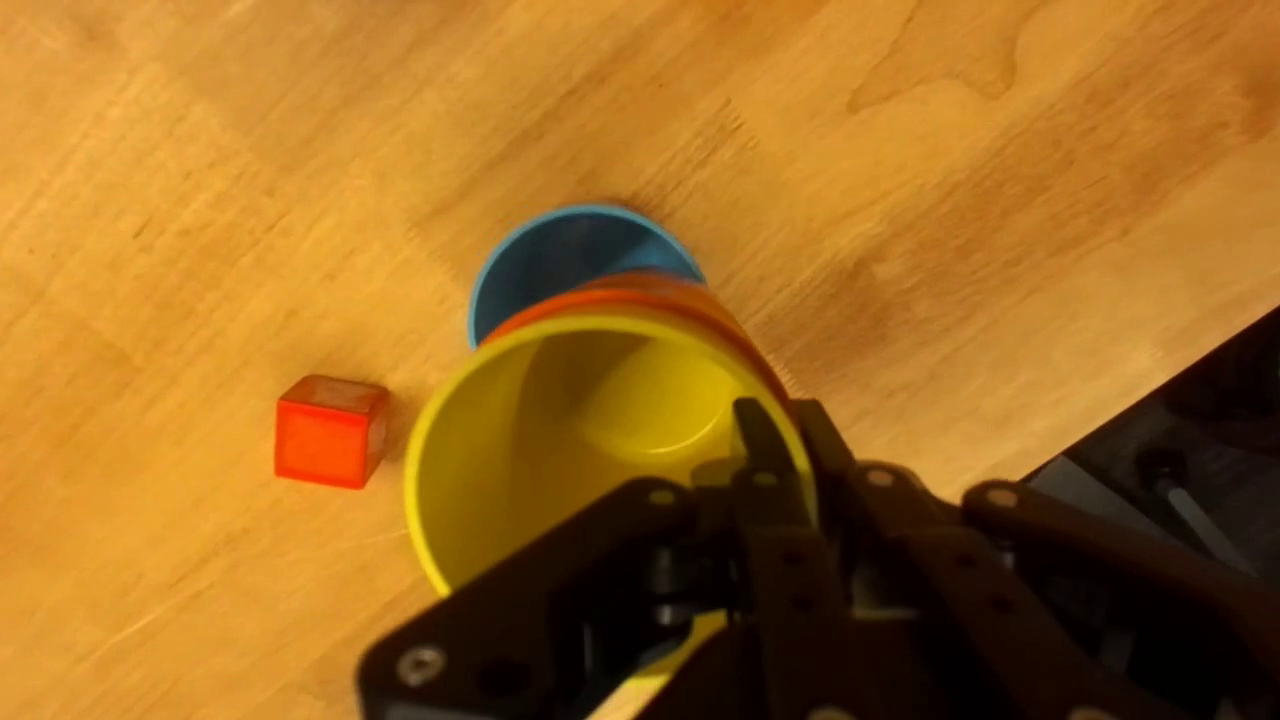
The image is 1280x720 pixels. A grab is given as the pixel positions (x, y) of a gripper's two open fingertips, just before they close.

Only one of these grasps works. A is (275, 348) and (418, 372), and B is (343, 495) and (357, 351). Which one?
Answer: B

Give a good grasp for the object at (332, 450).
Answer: [[271, 410], [409, 437]]

